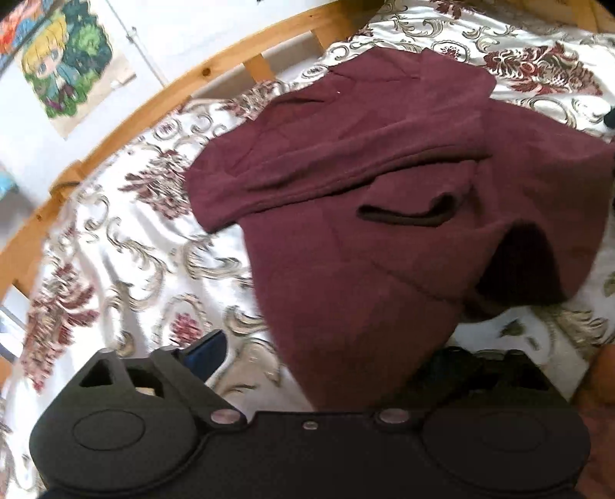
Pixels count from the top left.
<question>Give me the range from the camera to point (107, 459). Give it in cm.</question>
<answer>About 3.6 centimetres from the camera.</answer>
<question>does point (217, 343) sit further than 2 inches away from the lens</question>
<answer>yes</answer>
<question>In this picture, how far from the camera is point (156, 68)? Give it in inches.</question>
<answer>I'd say 19.8 inches.</answer>
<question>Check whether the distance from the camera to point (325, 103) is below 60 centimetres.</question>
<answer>yes</answer>
